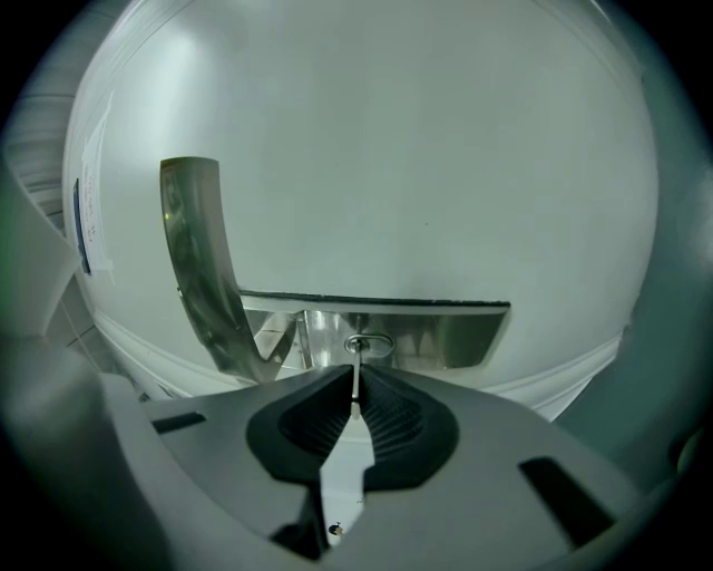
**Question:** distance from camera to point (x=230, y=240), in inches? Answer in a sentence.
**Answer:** It's roughly 4.5 in from the lens.

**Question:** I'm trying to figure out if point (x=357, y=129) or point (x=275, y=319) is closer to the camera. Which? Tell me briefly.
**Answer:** Point (x=357, y=129), I think.

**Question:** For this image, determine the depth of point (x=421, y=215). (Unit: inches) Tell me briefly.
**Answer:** 4.1 in.

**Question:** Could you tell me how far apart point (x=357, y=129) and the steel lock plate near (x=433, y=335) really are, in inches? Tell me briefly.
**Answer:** Roughly 6.4 in in a straight line.

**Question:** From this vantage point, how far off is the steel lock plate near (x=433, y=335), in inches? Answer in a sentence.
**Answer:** I'd say 5.2 in.

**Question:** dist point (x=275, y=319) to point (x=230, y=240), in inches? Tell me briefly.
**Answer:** Around 2.9 in, point to point.

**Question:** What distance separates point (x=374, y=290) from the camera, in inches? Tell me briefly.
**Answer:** 4.9 in or so.

